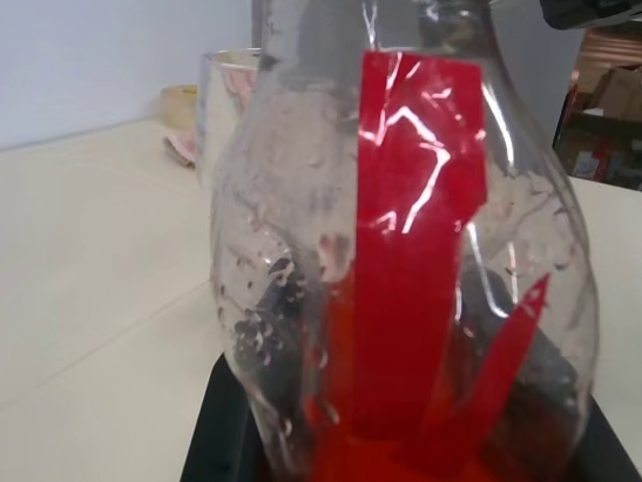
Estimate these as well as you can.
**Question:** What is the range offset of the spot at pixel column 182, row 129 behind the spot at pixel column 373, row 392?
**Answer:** approximately 58.5 cm

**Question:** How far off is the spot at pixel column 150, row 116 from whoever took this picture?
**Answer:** approximately 71.2 cm

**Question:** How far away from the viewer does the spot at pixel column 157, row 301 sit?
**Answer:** approximately 32.5 cm

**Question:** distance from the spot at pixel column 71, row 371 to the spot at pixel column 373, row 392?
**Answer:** approximately 25.2 cm

